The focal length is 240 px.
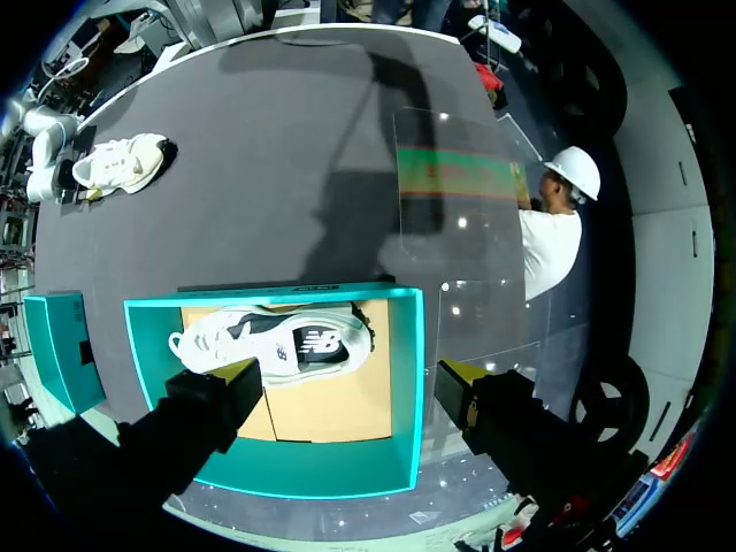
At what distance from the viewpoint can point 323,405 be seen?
36.4 centimetres

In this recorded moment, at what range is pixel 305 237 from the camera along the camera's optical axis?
363mm

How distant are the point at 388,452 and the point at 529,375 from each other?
348 mm

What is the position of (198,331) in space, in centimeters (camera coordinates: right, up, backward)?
(-23.0, -8.0, -28.5)

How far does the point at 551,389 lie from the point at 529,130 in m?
2.07

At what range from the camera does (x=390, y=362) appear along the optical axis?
373mm

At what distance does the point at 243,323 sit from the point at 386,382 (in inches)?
9.60

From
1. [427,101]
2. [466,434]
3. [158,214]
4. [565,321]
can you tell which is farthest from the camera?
[565,321]

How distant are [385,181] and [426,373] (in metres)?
0.33

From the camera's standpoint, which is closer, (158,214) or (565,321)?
(158,214)

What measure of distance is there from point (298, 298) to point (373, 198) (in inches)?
8.62

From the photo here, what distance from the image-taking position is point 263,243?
1.170 feet

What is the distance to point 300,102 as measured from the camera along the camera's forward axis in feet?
1.17

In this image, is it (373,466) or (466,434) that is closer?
(466,434)

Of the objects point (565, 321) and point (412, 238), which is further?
point (565, 321)

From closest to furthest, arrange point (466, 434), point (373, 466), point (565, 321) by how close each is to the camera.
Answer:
1. point (466, 434)
2. point (373, 466)
3. point (565, 321)

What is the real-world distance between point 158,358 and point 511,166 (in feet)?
2.39

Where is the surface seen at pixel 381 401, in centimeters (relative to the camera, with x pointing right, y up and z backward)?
(3.6, -21.5, -37.4)

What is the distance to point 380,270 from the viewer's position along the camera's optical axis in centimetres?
37.5

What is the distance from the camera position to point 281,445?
0.34 metres

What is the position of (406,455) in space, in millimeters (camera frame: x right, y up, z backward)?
(66, -255, -270)

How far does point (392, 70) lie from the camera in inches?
14.57

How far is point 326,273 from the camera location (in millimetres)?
367
